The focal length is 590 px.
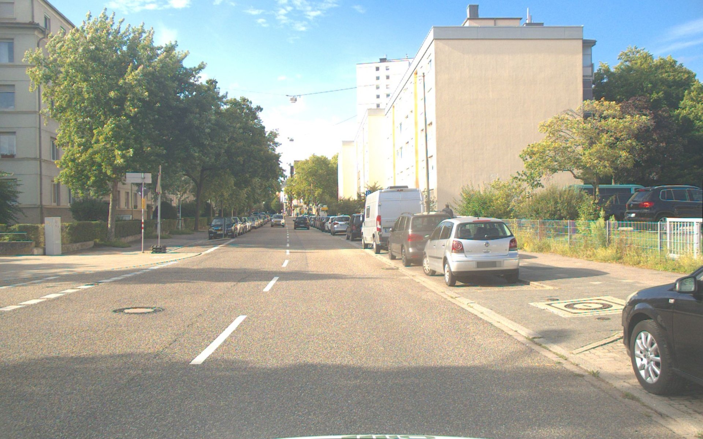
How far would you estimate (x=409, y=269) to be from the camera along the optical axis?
17484 mm

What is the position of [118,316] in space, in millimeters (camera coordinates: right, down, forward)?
(-3539, 1426, 8752)

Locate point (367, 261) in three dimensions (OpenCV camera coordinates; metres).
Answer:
(0.34, 1.49, 20.39)

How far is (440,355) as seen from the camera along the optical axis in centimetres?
664

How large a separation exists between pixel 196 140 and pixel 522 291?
22.3m

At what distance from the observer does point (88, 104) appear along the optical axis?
91.5ft

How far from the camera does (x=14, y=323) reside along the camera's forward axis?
8.30m

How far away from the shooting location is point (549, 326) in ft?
26.1

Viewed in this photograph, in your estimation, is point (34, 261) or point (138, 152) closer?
point (34, 261)

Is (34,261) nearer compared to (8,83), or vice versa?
(34,261)

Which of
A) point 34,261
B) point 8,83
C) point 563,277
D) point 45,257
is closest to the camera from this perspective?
point 563,277

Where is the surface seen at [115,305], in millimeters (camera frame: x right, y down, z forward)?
(-4081, 1444, 9973)

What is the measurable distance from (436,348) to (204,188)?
65663 mm

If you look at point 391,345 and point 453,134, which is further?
point 453,134

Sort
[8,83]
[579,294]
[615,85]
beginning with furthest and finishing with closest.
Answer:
1. [615,85]
2. [8,83]
3. [579,294]

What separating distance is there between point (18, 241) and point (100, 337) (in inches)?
716

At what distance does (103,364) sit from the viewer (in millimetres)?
6097

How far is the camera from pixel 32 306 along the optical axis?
9876mm

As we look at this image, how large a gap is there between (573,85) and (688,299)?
159 feet

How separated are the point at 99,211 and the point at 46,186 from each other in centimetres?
659

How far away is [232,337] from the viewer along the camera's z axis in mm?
7487

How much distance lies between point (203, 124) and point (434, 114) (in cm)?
2413

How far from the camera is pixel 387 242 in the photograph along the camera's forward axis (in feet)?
77.7
